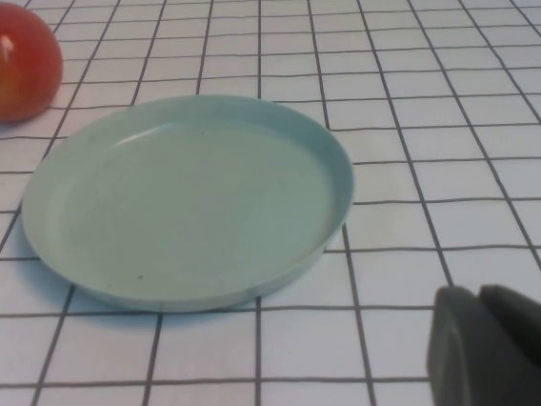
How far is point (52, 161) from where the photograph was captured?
36.1 centimetres

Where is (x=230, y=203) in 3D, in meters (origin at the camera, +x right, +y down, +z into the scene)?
(-0.024, 0.000, 0.348)

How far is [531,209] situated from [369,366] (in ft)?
0.501

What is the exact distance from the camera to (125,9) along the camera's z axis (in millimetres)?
638

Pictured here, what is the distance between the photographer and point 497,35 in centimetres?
53.5

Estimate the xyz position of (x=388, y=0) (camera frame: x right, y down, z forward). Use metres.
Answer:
(0.122, -0.210, 0.616)

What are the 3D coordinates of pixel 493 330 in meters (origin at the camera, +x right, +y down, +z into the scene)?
(0.037, 0.021, 0.096)

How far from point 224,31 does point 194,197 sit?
27.4cm

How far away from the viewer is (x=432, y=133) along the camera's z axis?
16.17 inches

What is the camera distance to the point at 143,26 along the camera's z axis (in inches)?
23.44

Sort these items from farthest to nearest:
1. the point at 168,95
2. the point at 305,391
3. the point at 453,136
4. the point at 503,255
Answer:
the point at 168,95
the point at 453,136
the point at 503,255
the point at 305,391

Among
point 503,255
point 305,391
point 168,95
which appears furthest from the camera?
point 168,95

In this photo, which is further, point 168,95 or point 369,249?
point 168,95

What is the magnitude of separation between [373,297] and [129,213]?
6.00 inches

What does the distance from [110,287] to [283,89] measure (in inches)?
9.52

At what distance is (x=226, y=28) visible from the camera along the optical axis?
58.2 centimetres

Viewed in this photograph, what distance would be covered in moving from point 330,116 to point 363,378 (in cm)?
23.1

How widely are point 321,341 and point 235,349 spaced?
0.041 meters

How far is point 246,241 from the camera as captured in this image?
322 mm

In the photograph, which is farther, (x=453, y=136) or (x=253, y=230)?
(x=453, y=136)

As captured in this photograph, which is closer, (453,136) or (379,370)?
(379,370)

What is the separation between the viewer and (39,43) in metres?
0.419

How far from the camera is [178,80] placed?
495 millimetres
